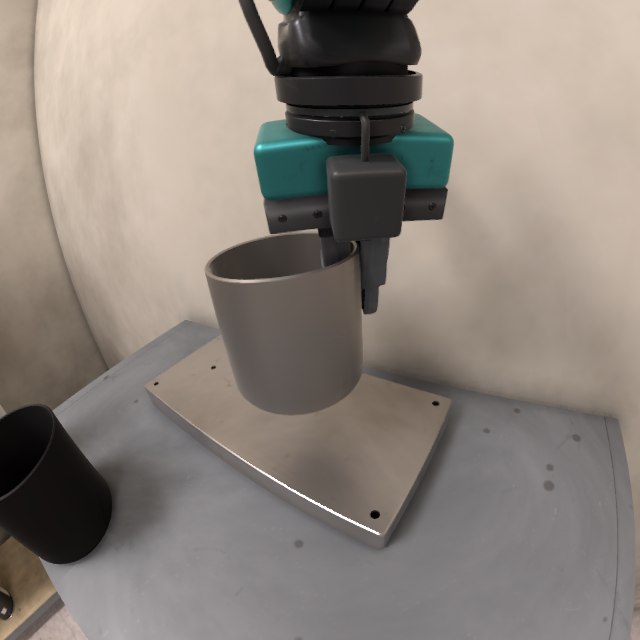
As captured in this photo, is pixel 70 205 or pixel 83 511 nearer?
pixel 83 511

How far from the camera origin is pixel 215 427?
29.6 cm

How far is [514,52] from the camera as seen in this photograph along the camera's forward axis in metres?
0.165

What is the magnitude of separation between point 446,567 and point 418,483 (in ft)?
0.275

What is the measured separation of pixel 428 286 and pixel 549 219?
14.8 cm

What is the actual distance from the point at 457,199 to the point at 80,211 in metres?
0.967

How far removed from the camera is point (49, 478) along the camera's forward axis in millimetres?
163

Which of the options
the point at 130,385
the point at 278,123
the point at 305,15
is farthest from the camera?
the point at 130,385

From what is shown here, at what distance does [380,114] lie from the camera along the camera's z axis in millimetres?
109

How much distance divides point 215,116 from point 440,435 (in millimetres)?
476

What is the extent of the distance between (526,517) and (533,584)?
65mm

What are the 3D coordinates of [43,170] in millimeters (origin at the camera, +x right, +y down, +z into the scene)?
(-1076, -582, 786)

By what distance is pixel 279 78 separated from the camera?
10.6 centimetres

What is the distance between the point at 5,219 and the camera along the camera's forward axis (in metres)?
0.703

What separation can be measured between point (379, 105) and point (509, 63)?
208 millimetres

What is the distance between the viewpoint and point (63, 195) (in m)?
0.739

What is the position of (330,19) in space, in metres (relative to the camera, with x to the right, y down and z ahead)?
(0.004, -0.118, 0.083)

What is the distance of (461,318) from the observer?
0.321 meters

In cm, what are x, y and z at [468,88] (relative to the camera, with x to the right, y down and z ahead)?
(13.3, -20.8, 20.7)

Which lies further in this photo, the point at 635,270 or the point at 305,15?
the point at 635,270

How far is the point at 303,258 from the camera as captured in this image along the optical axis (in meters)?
0.257

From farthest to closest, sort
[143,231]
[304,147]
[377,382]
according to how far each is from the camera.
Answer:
[143,231] → [377,382] → [304,147]
